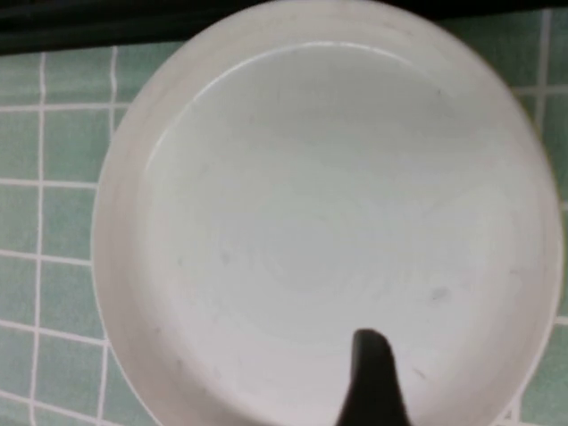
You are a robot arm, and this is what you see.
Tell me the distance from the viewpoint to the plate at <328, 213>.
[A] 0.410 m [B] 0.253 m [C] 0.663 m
[B] 0.253 m
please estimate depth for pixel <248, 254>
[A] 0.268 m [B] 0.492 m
[A] 0.268 m
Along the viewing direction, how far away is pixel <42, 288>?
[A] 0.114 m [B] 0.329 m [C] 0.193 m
[B] 0.329 m
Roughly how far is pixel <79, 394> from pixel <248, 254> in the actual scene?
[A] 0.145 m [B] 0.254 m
[A] 0.145 m
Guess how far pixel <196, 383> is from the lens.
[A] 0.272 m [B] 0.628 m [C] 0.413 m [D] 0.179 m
[A] 0.272 m
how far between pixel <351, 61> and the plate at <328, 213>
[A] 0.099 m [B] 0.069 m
[B] 0.069 m
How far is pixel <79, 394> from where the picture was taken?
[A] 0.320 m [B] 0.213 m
[A] 0.320 m
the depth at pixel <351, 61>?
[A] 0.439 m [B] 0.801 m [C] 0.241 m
[C] 0.241 m
